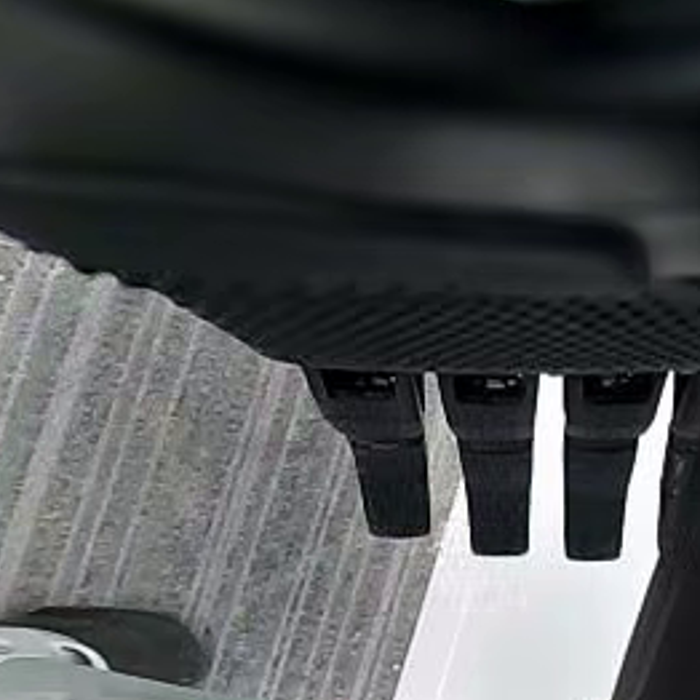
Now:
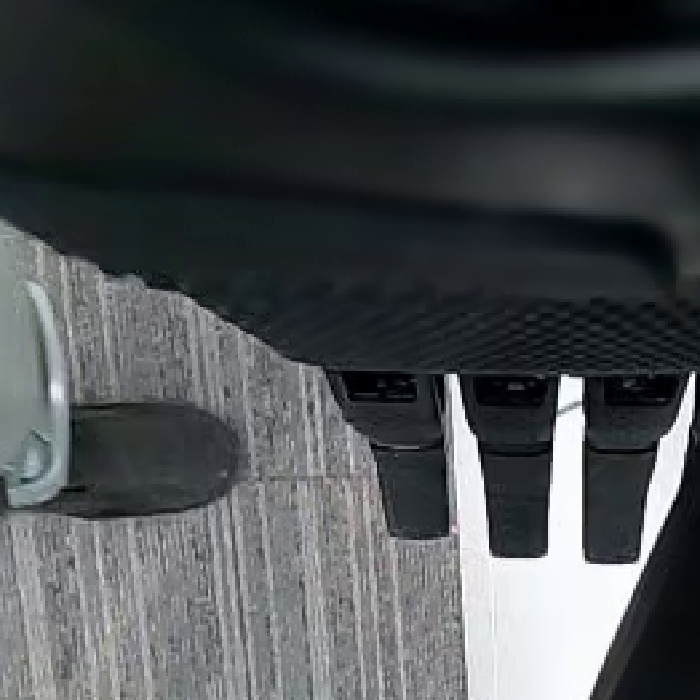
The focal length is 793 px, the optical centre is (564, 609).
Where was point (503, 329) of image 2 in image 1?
on the gripper
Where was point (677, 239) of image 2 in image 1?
on the gripper
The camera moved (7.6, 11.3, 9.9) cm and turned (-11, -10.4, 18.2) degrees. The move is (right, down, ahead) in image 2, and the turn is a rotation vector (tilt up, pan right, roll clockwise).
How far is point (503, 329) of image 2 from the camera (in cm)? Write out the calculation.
Match in image 1: it moves with the camera, so can't triangulate
Depth ≈ 7.4 cm
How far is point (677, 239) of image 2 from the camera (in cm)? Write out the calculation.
Match in image 1: it moves with the camera, so can't triangulate
Depth ≈ 5.3 cm
